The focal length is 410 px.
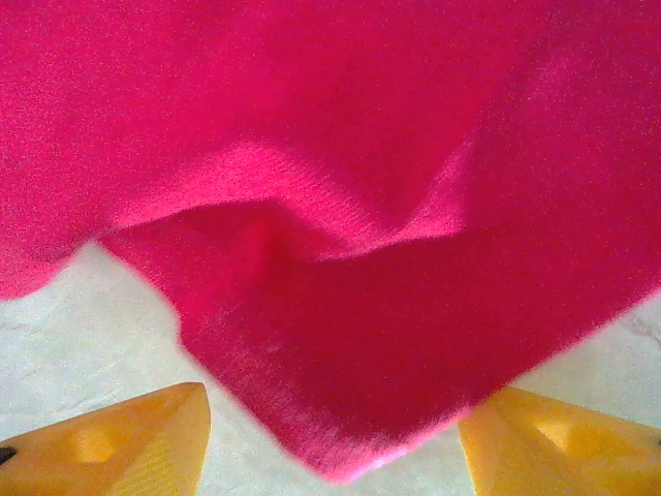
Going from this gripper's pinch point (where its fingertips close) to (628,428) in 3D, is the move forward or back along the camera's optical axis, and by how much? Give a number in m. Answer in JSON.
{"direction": "back", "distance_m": 0.026}

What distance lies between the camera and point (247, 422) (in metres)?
0.115

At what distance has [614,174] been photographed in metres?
0.068

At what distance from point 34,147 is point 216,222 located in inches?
1.80

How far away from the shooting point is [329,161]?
78mm

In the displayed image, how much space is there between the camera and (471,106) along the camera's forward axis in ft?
0.232

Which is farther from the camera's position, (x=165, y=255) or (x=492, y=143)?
(x=165, y=255)

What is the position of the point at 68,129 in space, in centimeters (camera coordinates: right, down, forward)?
(-5.8, -2.7, 9.0)

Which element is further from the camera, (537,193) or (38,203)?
(38,203)

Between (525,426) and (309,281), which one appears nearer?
(525,426)

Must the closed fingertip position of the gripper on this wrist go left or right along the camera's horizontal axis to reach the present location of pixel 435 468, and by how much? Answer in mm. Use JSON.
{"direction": "right", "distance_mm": 27}

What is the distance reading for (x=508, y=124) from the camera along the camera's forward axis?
7.1cm

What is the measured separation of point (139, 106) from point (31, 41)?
25 mm

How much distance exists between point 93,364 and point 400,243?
0.101m

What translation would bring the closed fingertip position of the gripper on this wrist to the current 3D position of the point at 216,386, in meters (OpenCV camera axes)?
(-0.032, 0.003, 0.019)

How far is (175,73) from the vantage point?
0.264ft

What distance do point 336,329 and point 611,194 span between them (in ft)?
0.190

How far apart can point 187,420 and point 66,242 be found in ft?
0.176

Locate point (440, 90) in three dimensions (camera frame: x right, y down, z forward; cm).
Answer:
(2.0, -2.8, 7.1)

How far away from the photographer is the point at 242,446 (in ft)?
0.396

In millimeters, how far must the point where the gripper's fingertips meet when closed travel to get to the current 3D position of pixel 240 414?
36

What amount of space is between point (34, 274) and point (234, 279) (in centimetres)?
5.9

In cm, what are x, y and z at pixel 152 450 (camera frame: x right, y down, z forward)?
(-2.9, 3.3, 6.7)

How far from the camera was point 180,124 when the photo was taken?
8.3 centimetres

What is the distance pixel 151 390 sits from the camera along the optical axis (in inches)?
4.75
